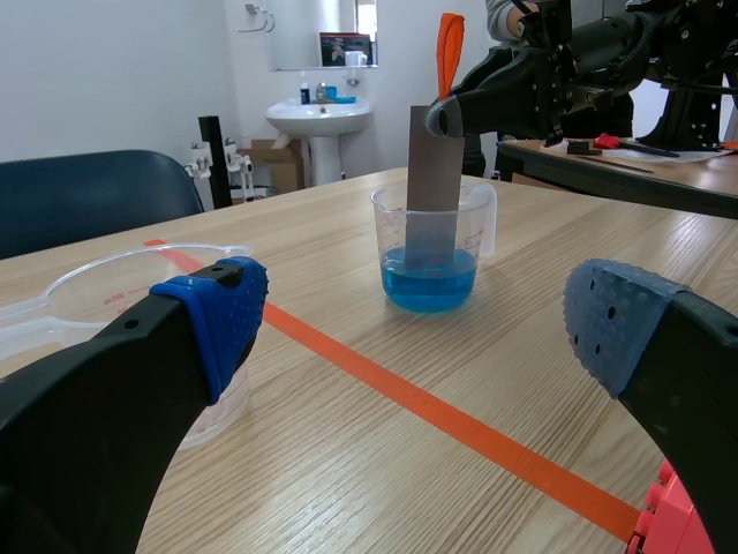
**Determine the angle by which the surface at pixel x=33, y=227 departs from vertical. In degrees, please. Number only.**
12

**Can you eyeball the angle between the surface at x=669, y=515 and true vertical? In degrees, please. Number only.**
1

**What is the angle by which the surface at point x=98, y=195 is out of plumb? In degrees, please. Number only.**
32

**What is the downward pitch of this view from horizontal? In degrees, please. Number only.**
25

